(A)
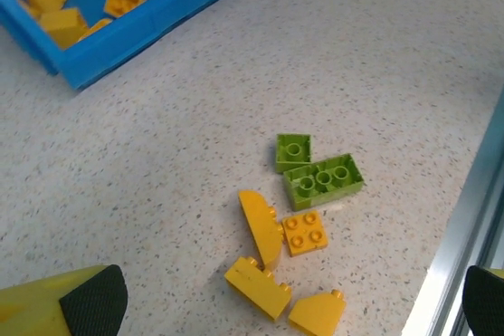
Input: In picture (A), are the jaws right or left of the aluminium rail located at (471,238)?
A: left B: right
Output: A: left
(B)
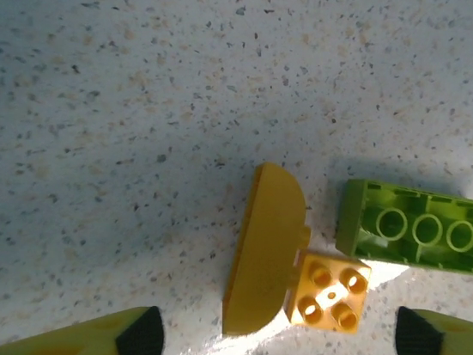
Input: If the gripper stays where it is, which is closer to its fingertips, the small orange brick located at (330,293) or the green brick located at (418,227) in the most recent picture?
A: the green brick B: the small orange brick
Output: B: the small orange brick
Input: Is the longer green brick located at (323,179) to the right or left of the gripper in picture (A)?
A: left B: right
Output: B: right
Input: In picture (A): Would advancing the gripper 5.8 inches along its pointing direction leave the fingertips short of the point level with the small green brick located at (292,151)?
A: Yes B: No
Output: A: Yes
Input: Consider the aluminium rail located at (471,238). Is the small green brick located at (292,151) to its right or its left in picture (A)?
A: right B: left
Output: B: left
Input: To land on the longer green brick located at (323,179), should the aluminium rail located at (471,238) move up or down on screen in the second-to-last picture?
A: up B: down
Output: A: up
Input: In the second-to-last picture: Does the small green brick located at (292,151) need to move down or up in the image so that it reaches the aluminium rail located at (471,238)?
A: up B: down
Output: B: down
